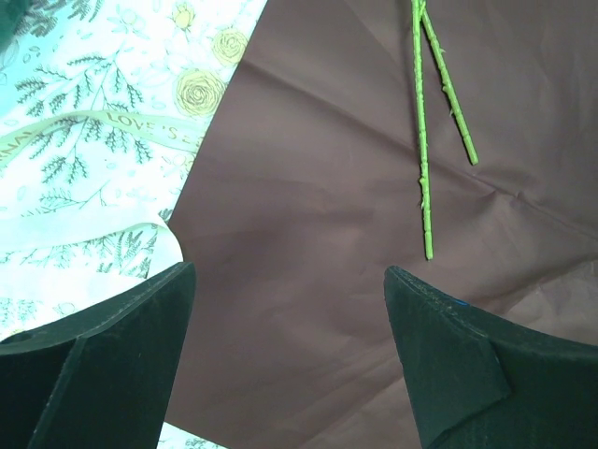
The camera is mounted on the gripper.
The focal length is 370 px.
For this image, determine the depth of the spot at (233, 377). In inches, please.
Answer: 11.3 inches
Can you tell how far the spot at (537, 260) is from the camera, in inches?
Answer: 11.7 inches
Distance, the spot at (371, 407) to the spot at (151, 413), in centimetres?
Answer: 23.8 centimetres
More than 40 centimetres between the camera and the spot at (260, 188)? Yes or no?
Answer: No
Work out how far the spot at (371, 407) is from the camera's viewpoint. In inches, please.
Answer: 11.7 inches
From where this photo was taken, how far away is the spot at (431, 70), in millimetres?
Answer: 277 millimetres
